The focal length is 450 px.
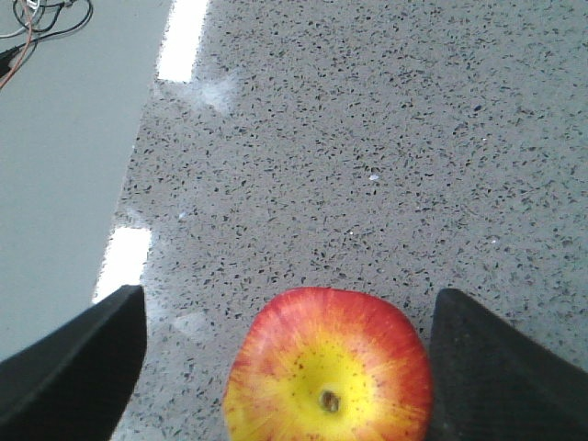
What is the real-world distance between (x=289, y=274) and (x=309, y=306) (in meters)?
0.069

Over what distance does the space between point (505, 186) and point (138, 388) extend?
0.197 meters

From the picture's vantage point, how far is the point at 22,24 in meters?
1.429

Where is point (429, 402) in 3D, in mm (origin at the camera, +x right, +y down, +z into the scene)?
(41, 59, 136)

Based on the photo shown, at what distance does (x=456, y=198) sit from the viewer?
0.226 meters

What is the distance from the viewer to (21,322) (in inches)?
42.68

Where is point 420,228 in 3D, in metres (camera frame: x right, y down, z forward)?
(0.062, 0.011, 0.221)

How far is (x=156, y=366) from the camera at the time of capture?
0.667 ft

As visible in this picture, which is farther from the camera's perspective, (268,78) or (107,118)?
(107,118)

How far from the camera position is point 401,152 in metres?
0.238

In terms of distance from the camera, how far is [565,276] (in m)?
0.208

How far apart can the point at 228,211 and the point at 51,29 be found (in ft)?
4.906

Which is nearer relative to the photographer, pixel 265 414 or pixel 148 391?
pixel 265 414

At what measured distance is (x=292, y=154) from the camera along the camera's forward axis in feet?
0.791

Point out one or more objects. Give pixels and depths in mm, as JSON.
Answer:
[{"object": "apple", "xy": [330, 367], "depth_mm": 141}]

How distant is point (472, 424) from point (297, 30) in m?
0.239

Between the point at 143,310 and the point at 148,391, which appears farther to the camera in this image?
the point at 148,391

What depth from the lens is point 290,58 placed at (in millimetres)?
266
